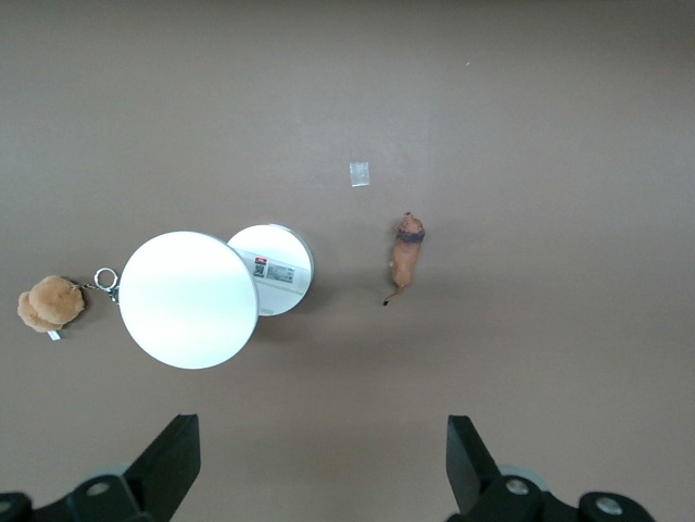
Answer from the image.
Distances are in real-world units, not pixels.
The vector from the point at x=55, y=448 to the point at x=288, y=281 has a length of 16.8 in.
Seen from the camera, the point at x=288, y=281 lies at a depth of 21.4 in.
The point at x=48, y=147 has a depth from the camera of 21.4 in.
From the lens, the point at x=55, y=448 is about 23.7 in away.
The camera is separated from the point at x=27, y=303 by 21.2 in.
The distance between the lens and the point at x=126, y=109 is 21.1 in.
